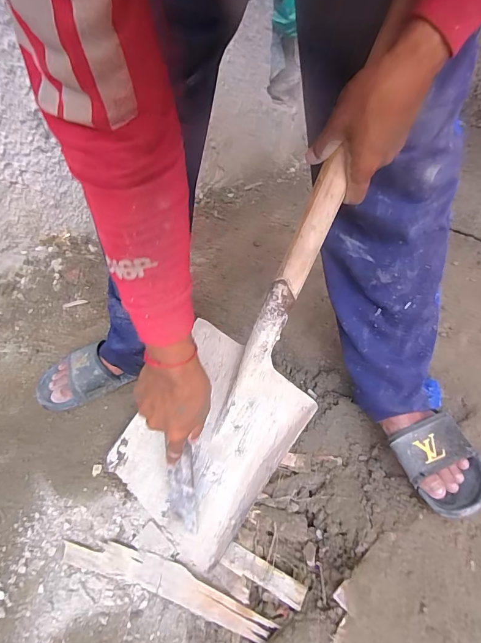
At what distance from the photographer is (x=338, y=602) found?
447 millimetres

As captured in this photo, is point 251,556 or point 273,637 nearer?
point 273,637

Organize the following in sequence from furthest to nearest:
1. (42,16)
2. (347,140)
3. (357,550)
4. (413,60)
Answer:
(357,550) > (347,140) > (413,60) > (42,16)

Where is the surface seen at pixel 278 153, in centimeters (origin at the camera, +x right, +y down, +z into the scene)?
(13.4, -58.3, 127.5)

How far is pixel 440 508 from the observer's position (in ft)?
1.638

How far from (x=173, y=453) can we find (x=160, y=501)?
0.488 feet

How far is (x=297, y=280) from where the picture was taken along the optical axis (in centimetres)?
45.1

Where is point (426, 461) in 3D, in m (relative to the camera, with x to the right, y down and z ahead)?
(0.275, 0.206, 0.535)

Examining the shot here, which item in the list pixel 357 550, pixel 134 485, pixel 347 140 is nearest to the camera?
pixel 347 140

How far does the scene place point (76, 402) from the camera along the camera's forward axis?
672mm

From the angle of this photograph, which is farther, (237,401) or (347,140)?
(237,401)

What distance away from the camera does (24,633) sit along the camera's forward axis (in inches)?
18.67

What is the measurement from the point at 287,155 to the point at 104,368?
3.338ft

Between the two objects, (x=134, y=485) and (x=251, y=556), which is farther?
(x=134, y=485)

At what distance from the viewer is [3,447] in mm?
635

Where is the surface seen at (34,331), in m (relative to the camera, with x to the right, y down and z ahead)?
(-0.446, 0.022, 0.803)

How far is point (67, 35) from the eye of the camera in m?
0.199

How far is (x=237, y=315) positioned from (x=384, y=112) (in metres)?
0.576

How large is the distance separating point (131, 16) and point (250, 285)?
2.301ft

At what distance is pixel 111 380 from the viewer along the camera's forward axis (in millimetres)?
691

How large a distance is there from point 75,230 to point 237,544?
0.820 meters

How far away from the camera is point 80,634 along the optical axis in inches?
18.62

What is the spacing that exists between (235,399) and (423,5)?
1.556ft
